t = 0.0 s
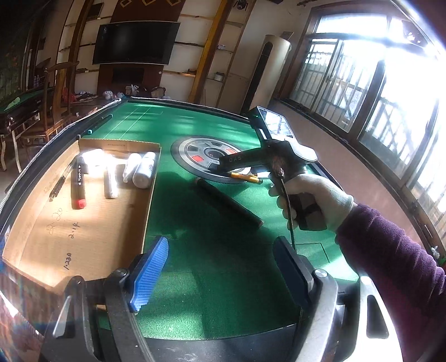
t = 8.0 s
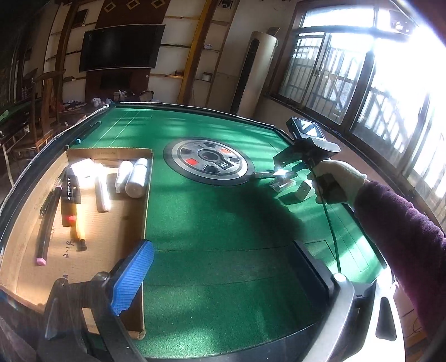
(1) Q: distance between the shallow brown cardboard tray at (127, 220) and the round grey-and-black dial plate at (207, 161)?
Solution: My estimate is 23.7 cm.
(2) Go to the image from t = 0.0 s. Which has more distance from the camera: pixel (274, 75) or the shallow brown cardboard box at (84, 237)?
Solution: I think pixel (274, 75).
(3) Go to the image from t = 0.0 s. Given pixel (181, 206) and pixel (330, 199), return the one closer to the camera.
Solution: Pixel (330, 199) is closer to the camera.
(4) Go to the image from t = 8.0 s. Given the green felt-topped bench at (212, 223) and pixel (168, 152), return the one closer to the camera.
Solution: Looks like the green felt-topped bench at (212, 223).
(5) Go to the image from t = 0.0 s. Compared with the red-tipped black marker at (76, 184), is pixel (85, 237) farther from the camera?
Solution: No.
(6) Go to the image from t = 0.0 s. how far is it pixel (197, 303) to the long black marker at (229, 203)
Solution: Around 17.8 cm, point to point.
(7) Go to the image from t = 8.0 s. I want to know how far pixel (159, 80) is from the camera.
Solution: Roughly 196.4 cm.
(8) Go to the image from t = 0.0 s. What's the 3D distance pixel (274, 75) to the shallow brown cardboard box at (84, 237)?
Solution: Roughly 240.7 cm.
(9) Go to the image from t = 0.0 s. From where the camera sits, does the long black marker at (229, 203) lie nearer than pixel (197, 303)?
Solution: No.
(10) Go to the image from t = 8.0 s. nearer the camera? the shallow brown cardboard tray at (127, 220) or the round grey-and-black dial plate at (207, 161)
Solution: That's the shallow brown cardboard tray.
